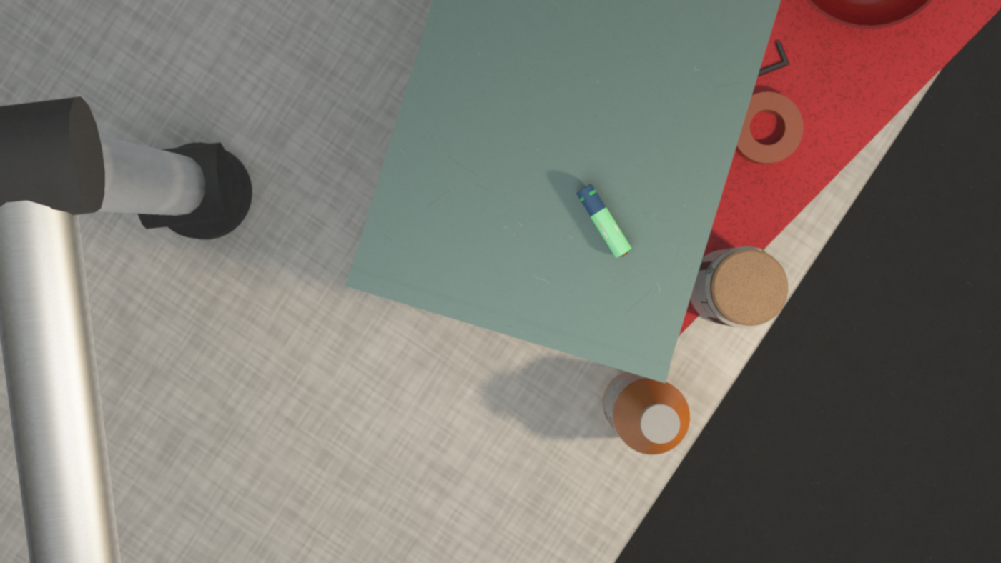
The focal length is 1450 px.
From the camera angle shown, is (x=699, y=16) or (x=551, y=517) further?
(x=551, y=517)

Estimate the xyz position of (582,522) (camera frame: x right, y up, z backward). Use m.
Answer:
(0.074, -0.218, -1.310)

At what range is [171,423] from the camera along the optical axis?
131.0cm

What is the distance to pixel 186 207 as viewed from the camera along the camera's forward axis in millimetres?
1159

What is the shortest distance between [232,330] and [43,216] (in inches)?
20.75

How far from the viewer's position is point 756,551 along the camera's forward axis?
2193 mm

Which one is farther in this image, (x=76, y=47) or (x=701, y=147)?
(x=76, y=47)

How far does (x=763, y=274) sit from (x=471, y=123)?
0.419m

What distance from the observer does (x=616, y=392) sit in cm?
121.2

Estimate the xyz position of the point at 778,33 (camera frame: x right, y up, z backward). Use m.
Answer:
(0.251, 0.224, -1.309)

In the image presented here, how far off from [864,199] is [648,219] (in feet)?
4.720

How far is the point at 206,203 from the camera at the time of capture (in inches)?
46.90

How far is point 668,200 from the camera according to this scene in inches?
32.88

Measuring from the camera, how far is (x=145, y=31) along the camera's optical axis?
1311mm

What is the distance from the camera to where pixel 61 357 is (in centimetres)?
79.9

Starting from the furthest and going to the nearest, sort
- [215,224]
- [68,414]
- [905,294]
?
[905,294] > [215,224] > [68,414]

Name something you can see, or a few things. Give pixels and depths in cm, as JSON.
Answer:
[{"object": "bottle", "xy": [646, 413], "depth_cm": 111.4}]

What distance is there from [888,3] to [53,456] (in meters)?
0.848
